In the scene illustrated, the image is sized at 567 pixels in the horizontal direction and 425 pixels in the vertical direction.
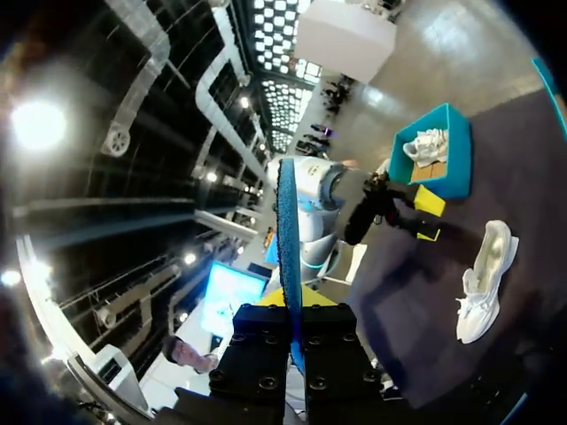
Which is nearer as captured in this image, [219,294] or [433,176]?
[433,176]

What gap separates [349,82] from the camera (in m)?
5.68

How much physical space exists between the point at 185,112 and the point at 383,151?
218.61 inches

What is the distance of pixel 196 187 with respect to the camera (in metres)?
6.37

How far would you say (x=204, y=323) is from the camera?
195.0cm

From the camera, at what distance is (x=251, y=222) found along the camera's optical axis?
7.80 m

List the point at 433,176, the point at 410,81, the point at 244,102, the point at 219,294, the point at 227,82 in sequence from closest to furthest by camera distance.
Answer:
the point at 433,176, the point at 219,294, the point at 410,81, the point at 227,82, the point at 244,102

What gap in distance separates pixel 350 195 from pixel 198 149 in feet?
22.79

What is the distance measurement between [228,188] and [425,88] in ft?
25.67

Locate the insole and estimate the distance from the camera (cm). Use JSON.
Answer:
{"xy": [285, 230], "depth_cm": 8.0}

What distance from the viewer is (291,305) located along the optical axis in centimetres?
8.4

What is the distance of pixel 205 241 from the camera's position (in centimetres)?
730.9

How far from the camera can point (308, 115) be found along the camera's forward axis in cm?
689.1

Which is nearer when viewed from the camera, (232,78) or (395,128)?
(395,128)

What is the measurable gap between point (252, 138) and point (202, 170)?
119.63 inches

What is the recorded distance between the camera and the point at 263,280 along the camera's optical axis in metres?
2.01

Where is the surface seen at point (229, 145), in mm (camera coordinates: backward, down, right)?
(-7138, -3054, -2793)

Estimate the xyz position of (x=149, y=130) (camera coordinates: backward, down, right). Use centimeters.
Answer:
(-335.4, -228.5, -384.1)
